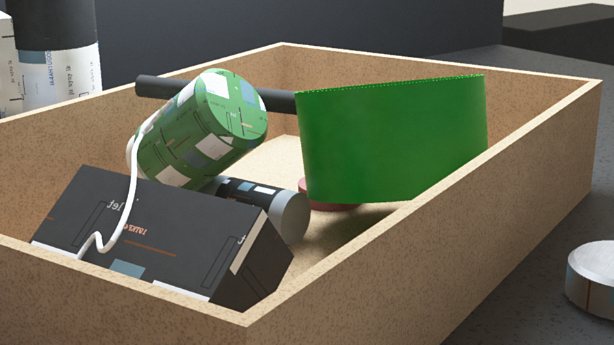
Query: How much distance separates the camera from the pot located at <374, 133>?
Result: About 27.2 in
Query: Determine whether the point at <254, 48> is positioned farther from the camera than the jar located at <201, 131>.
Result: Yes
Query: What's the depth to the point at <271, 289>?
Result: About 23.3 in
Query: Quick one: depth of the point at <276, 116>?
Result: About 42.6 in
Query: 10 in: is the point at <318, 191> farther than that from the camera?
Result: Yes
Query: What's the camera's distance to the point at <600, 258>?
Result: About 26.3 in
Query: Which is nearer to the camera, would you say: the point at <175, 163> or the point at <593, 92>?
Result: The point at <175, 163>
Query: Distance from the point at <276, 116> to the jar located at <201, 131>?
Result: About 14.9 in
